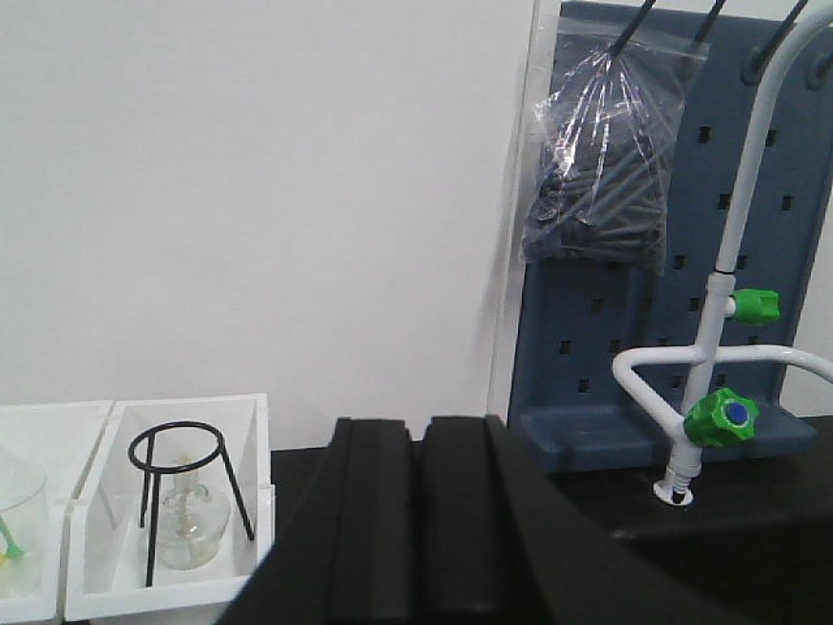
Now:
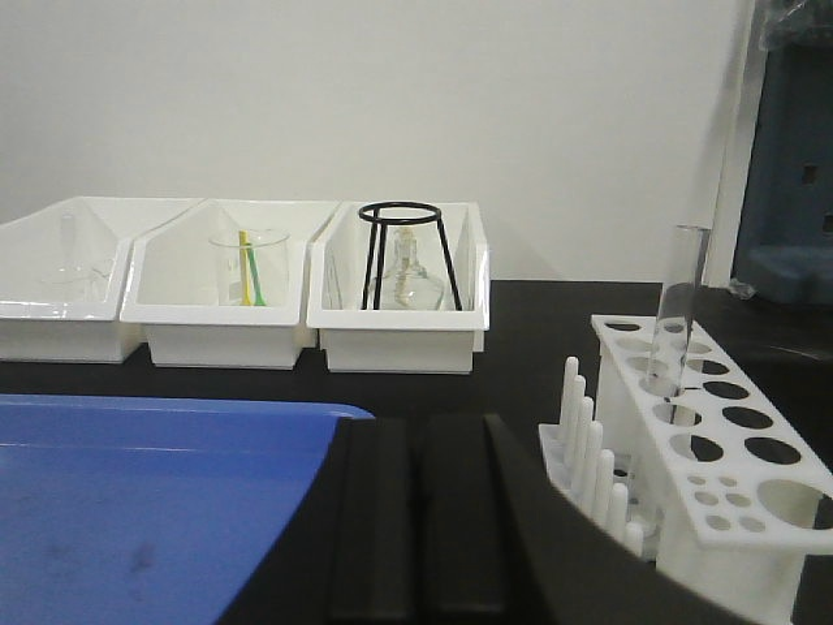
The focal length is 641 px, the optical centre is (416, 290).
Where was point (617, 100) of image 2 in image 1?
[400, 284]
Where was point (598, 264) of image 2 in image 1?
hidden
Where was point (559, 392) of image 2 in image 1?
out of view
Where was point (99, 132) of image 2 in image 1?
out of view
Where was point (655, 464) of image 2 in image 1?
out of view
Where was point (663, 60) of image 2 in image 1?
[439, 249]
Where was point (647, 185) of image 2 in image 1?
[431, 355]
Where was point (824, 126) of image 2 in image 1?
[575, 309]
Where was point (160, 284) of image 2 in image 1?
out of view
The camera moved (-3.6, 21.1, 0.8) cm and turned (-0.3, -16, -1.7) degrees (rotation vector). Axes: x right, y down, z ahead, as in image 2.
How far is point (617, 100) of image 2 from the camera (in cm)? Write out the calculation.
Same point in image 1: (400, 284)
Lens distortion: small
Corrected for the turn = (400, 284) rotated by (0.3, 16, 1.7) degrees = (583, 283)
Disparity in y = 283 - 100 = 183 px
Pixels from centre = 283 - 290 = -7 px
Depth = (focal length × move down - pixels from centre × move ahead) / disparity = (641 × 21.1 - (-7) × 0.8) / 183 = (13525.1 - (-5.6)) / 183 = 13530.7 / 183 = 73.9 cm
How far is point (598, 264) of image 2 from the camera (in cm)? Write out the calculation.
Same point in image 1: hidden, so can't triangulate
Depth by eye ≈ 81.4 cm
